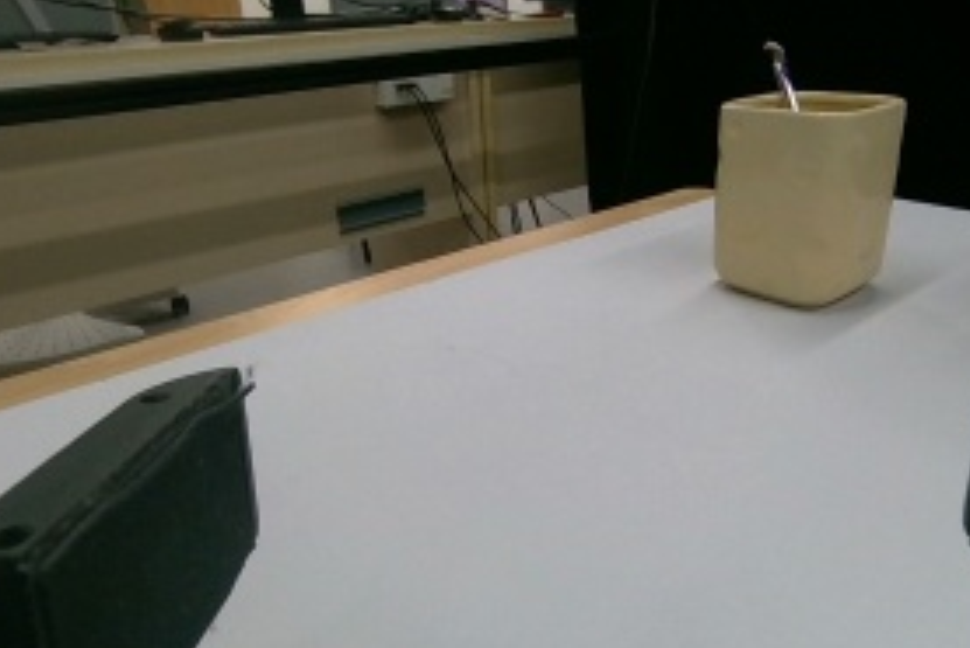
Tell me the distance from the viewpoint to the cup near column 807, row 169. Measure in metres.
Roughly 0.40 metres from the viewpoint.
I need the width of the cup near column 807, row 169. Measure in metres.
The cup near column 807, row 169: about 0.10 metres.
